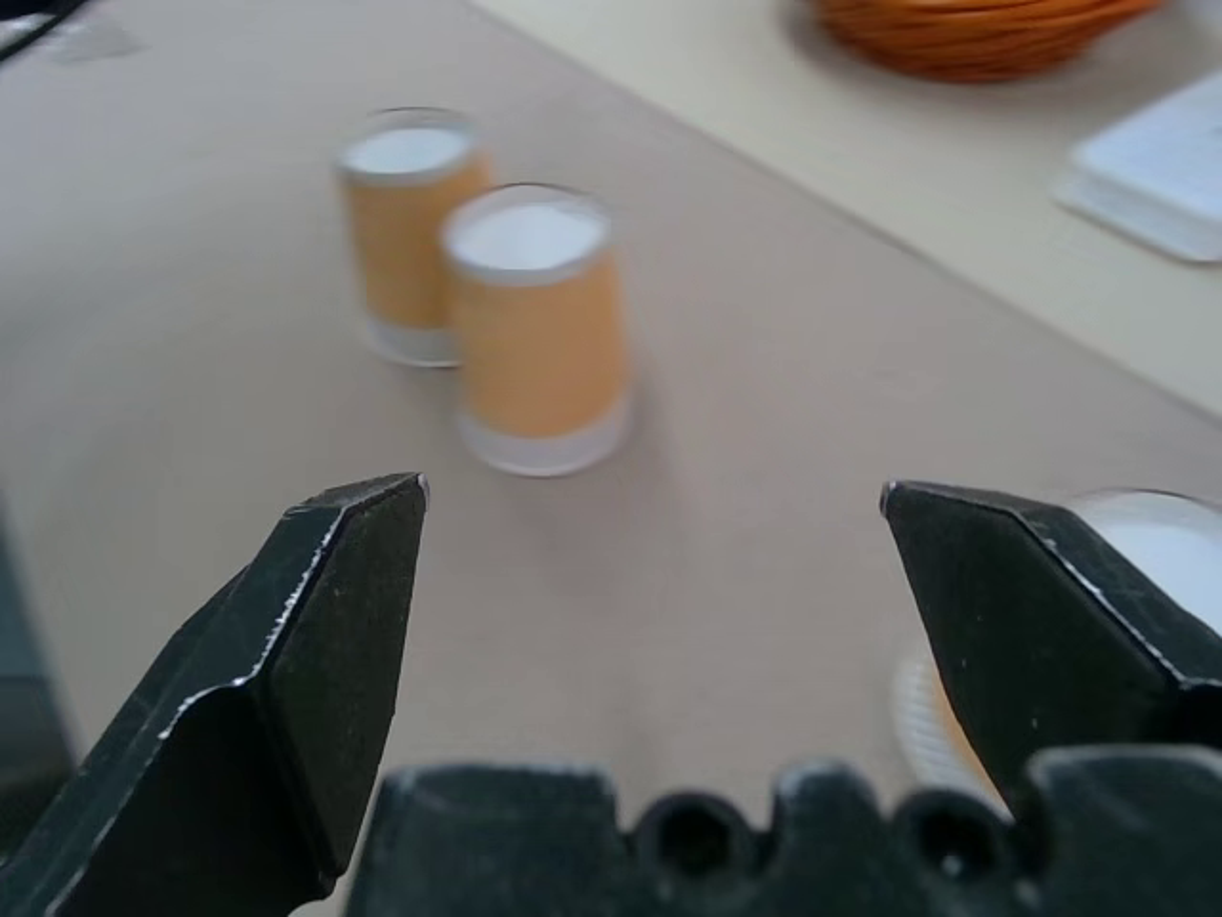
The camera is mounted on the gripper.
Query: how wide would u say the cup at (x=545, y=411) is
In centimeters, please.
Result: ~5.8 cm.
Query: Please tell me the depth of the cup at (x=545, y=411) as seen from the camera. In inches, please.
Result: ~10.6 in.
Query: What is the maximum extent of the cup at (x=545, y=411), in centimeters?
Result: ~10.4 cm.
